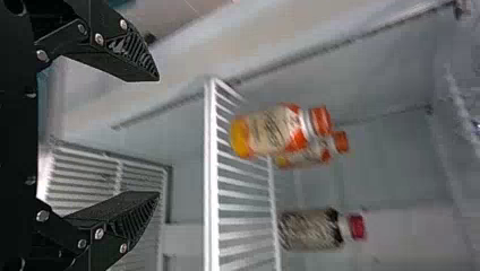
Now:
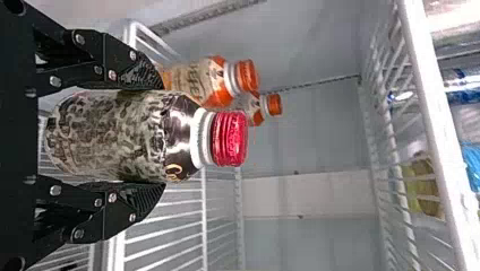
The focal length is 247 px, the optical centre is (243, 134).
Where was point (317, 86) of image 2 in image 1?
[380, 118]
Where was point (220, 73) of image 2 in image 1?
[296, 120]
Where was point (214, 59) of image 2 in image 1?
[289, 107]
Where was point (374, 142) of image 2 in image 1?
[456, 176]
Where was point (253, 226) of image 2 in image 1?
[321, 268]
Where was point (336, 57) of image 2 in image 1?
[403, 89]
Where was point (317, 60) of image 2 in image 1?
[381, 94]
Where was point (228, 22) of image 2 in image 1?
[295, 69]
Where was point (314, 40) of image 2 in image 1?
[380, 76]
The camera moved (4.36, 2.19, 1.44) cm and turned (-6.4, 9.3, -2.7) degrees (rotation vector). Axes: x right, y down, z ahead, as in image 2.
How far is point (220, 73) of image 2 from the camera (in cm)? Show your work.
In image 1: (296, 120)
Lens distortion: small
With the camera's turn undone = (296, 120) rotated by (6.4, -9.3, 2.7) degrees = (257, 94)
Shift in x = 257 − 220 = 37 px
Pixels from centre = 257 − 243 = 14 px
Depth = (focal length × move right − pixels from centre × move ahead) ÷ shift = (247 × 4.36 − 14 × 1.44) ÷ 37 = (1076.92 − 20.16) ÷ 37 = 1056.76 ÷ 37 = 28.6 cm
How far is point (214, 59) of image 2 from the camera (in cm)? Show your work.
In image 1: (289, 107)
Lens distortion: small
With the camera's turn undone = (289, 107) rotated by (6.4, -9.3, 2.7) degrees = (251, 81)
Shift in x = 251 − 214 = 37 px
Pixels from centre = 251 − 243 = 8 px
Depth = (focal length × move right − pixels from centre × move ahead) ÷ shift = (247 × 4.36 − 8 × 1.44) ÷ 37 = (1076.92 − 11.52) ÷ 37 = 1065.4 ÷ 37 = 28.8 cm
